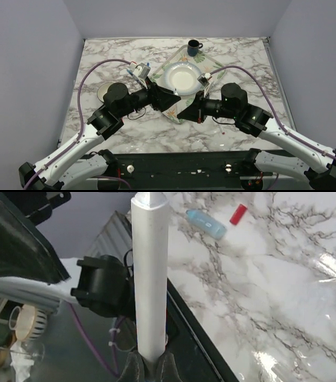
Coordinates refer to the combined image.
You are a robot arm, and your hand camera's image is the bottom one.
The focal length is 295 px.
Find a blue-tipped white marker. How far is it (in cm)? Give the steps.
Location: (149, 252)
Edge pixels: (133, 256), (167, 256)
Apparent size = 167 - 133 = 34 px
True size ≈ 1.2 cm
Depth = focal length * true size / apparent size = 295 * 1.2 / 34 = 10.4 cm
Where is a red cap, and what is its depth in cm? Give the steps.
Location: (240, 213)
Edge pixels: (232, 223), (244, 205)
Apparent size = sqrt((244 - 232)^2 + (223 - 205)^2) = 22 px
True size ≈ 3.2 cm
Depth = focal length * true size / apparent size = 295 * 3.2 / 22 = 42.9 cm
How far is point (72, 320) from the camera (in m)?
0.734
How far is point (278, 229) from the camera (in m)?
0.409
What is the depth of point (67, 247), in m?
0.731
